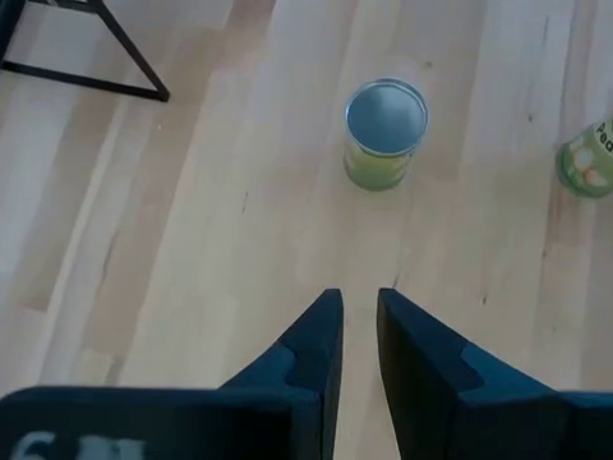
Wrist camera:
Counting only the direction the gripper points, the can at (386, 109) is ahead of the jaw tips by 10 in.
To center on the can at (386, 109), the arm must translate right.
